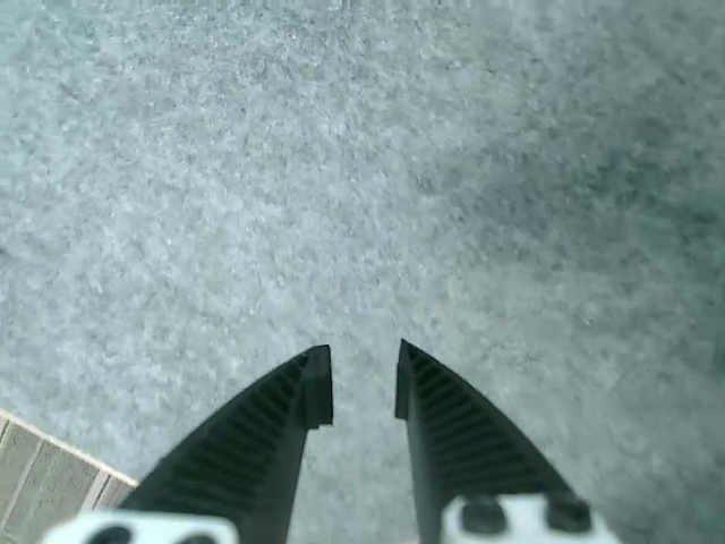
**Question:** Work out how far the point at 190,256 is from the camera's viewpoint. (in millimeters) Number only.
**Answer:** 228

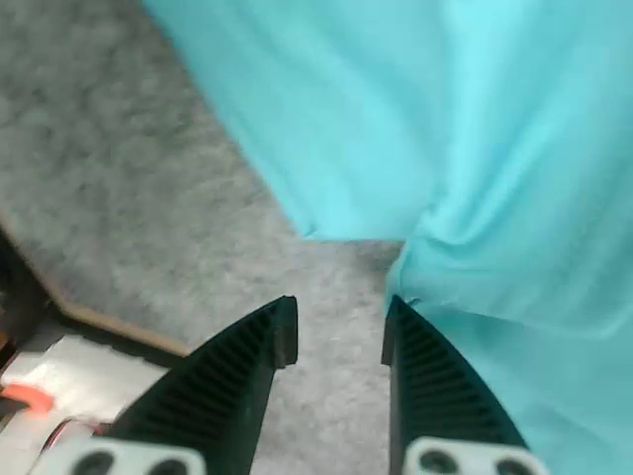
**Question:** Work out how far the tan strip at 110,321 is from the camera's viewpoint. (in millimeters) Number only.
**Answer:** 196

